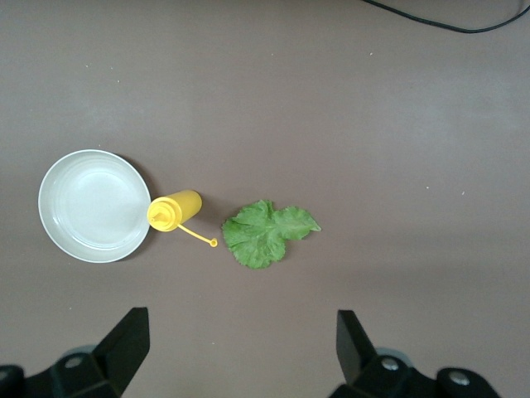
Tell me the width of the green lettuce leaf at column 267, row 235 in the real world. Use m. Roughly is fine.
Approximately 0.14 m
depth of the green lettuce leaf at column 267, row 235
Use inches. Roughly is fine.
Approximately 22 in
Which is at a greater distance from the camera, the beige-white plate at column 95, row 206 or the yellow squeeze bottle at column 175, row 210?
The beige-white plate
